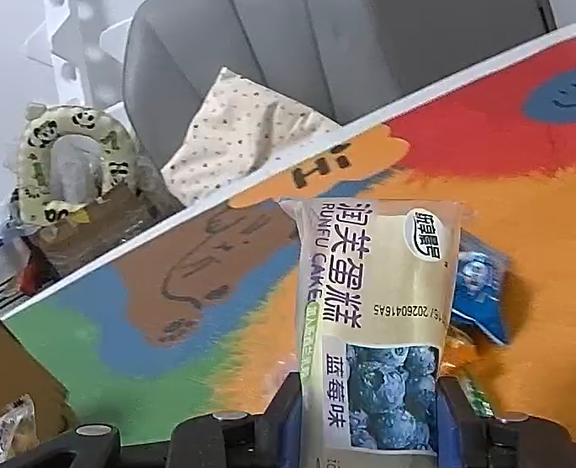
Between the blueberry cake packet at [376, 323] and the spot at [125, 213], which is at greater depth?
spot at [125, 213]
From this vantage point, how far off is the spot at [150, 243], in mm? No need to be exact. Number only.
580
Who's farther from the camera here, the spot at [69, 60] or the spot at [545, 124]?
spot at [69, 60]
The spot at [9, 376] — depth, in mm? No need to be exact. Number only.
339
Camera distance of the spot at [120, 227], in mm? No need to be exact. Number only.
1833
